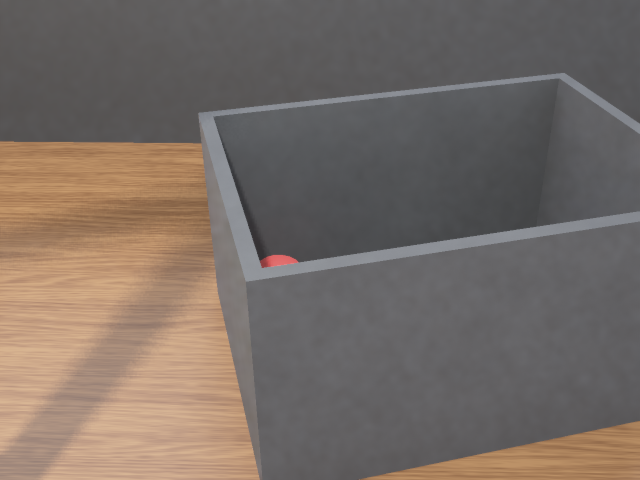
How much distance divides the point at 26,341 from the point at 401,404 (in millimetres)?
426

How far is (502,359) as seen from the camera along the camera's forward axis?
617mm

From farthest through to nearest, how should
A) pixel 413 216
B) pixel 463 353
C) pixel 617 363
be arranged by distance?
pixel 413 216
pixel 617 363
pixel 463 353

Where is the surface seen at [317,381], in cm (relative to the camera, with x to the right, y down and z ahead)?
(-0.2, 10.7, 58.2)

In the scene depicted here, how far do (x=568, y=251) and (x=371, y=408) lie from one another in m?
0.195

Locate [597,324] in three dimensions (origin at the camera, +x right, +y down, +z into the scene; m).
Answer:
(0.224, 0.068, 0.623)

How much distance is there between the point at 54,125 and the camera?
1385 millimetres

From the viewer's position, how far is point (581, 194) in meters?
0.818

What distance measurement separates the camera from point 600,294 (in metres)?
0.606

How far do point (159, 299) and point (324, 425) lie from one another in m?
0.334

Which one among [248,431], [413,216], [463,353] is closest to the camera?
[463,353]

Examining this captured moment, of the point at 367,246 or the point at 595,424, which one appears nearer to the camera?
the point at 595,424

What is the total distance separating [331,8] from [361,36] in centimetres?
6.7

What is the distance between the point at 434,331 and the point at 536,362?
0.105 m

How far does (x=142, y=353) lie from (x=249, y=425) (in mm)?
172

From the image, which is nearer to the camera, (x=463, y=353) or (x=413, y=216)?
(x=463, y=353)

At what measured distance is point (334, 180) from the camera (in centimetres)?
82.8

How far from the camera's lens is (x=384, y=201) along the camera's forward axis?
85.7cm

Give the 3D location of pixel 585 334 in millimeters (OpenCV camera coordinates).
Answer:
(216, 77, 625)

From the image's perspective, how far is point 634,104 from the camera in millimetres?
1302

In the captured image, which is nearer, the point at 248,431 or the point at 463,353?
the point at 463,353

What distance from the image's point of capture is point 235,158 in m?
0.786

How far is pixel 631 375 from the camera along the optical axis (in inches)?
26.23
